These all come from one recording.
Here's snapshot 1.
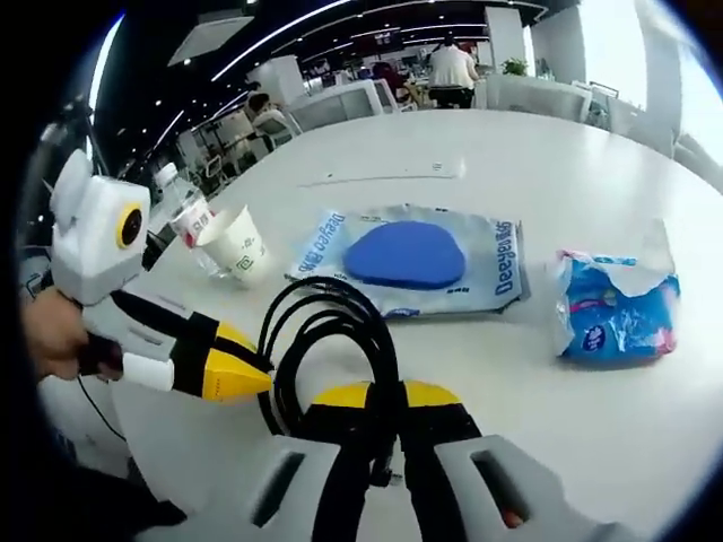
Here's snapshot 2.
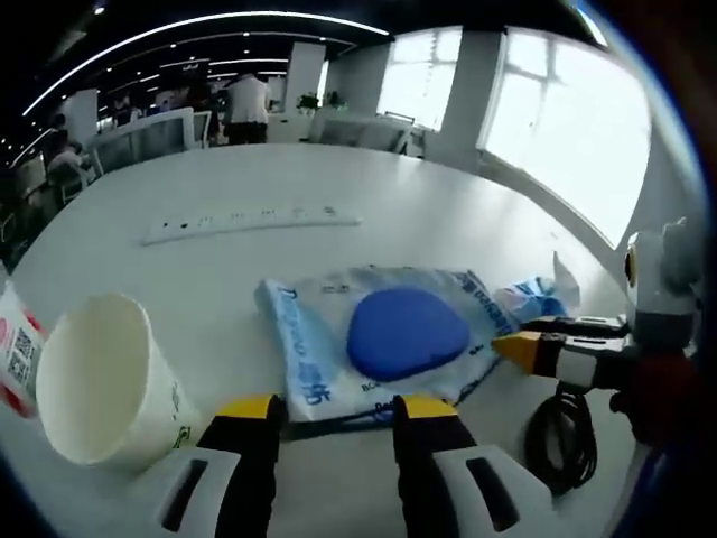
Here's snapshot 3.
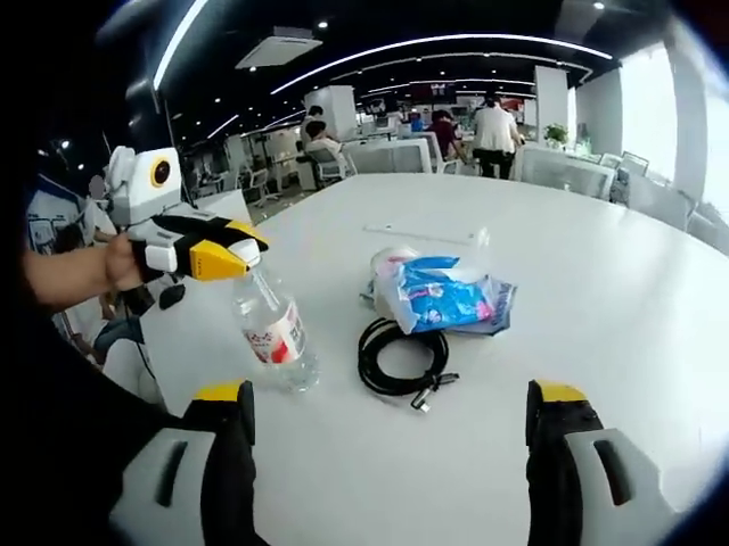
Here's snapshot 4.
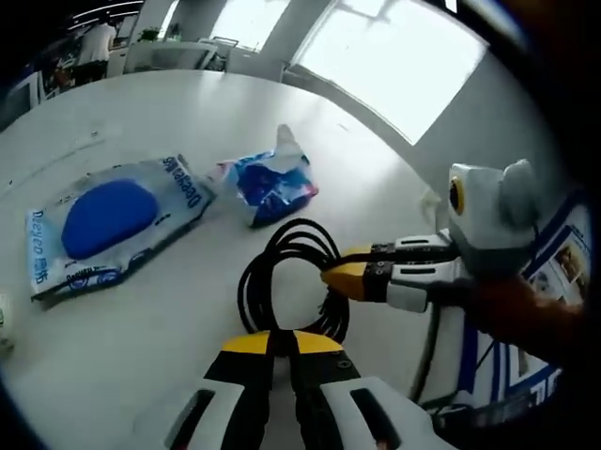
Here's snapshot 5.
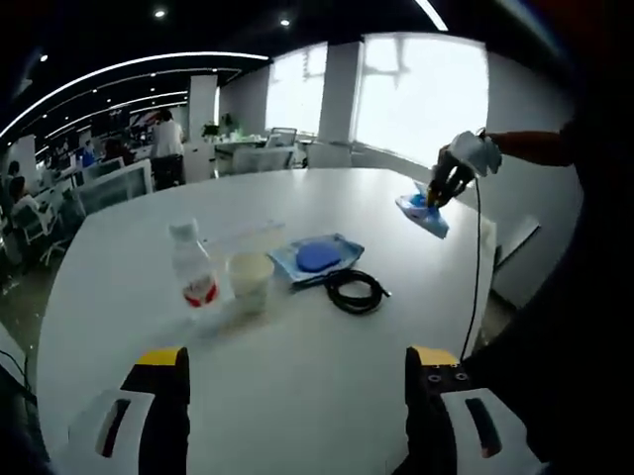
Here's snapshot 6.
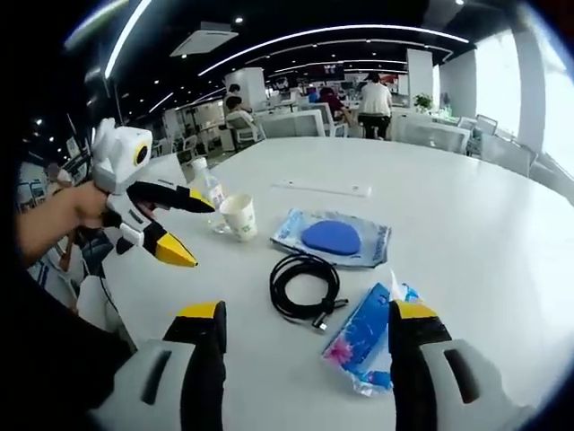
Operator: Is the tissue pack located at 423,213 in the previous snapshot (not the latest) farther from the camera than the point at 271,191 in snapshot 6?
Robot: no
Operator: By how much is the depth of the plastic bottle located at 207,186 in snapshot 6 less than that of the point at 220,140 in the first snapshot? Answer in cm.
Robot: 310.2 cm
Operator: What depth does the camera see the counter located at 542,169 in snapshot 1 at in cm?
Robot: 30.5 cm
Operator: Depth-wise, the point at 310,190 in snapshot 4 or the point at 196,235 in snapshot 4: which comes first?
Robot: the point at 196,235 in snapshot 4
